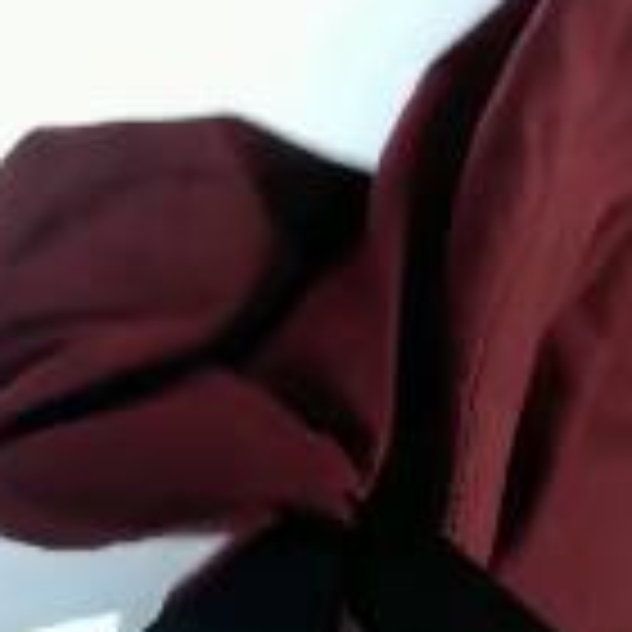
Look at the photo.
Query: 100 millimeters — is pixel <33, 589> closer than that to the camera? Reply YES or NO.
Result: NO
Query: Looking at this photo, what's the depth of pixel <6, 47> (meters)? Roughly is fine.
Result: Approx. 0.20 meters
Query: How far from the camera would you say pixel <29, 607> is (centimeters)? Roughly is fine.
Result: Approx. 25 centimeters
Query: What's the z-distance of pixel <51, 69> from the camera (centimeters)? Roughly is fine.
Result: Approx. 21 centimeters
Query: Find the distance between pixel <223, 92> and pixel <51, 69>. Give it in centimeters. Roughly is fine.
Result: Approx. 4 centimeters
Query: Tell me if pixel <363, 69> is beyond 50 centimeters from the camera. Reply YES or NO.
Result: NO
